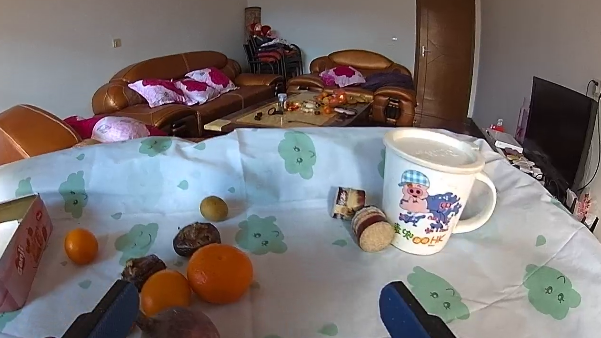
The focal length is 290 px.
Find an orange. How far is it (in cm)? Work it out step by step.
Position in the image: (219, 270)
Edges: (187, 273), (253, 273)
Size in pixels = 253 - 187 = 66 px
Real size ~ 4.7 cm
Depth = focal length * real size / size in pixels = 290 * 4.7 / 66 = 20.7 cm
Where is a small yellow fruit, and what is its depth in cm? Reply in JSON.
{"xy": [213, 207], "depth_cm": 30.0}
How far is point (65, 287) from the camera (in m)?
0.220
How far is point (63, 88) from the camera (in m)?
2.058
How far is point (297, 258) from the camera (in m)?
0.252
